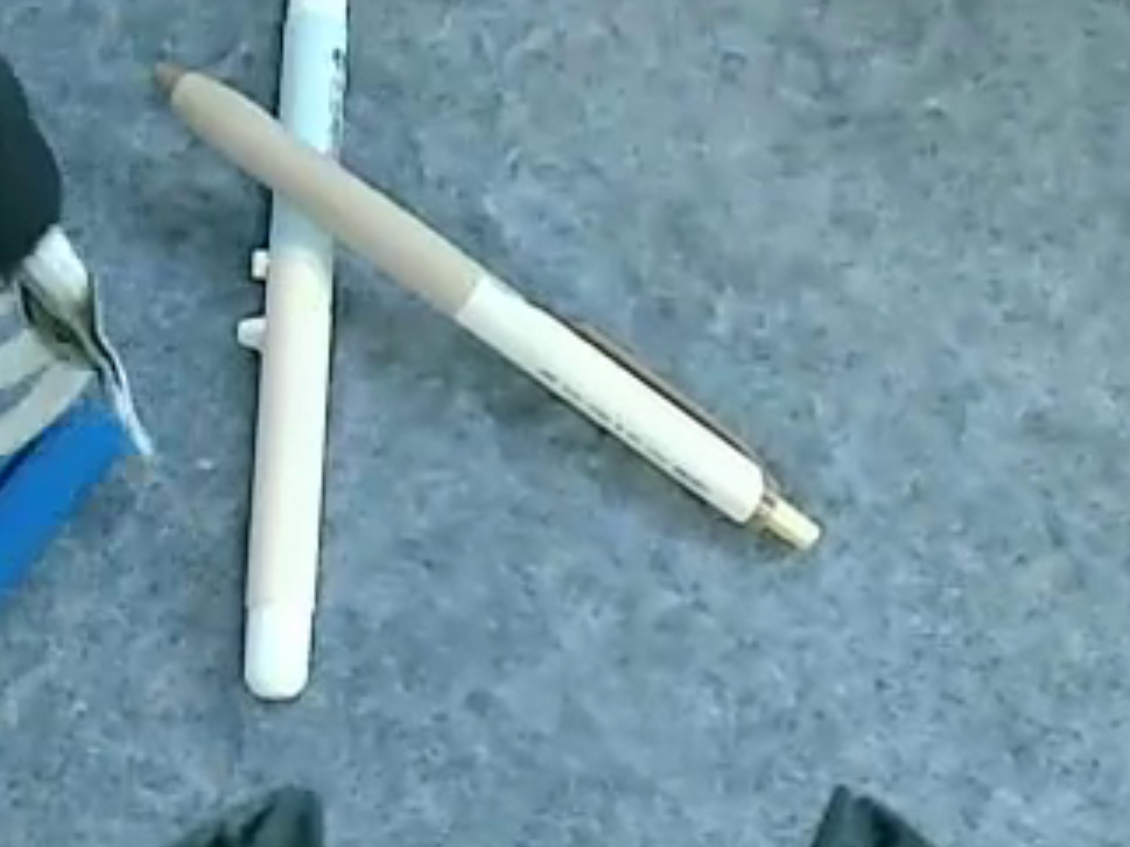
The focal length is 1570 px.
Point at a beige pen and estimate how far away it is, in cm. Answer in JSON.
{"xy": [589, 379], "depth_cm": 28.5}
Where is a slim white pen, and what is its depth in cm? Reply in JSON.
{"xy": [292, 267], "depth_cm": 28.8}
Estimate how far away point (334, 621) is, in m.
0.282
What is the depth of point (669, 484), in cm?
29.4
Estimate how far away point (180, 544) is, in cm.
28.1
